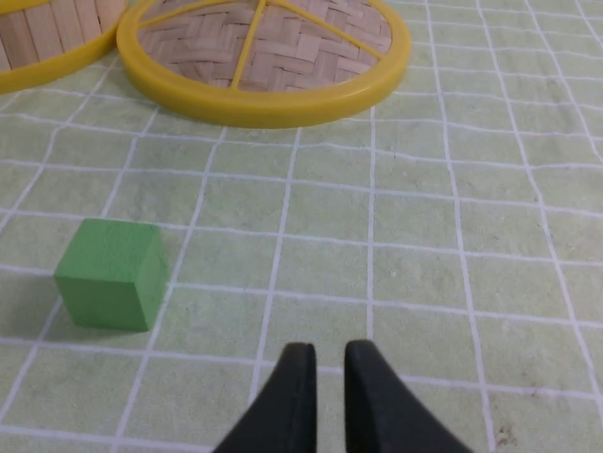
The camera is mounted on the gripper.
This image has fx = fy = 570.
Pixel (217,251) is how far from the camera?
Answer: 29.3 cm, roughly.
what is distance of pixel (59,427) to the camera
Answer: Maybe 22.2 cm.
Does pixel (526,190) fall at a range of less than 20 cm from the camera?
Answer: No
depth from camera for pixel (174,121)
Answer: Around 37.6 cm.
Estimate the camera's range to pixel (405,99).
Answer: Pixel (405,99) sits about 40.7 cm away.
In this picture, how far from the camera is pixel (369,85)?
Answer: The camera is 38.8 cm from pixel (369,85).
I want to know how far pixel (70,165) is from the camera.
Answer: About 33.9 cm.
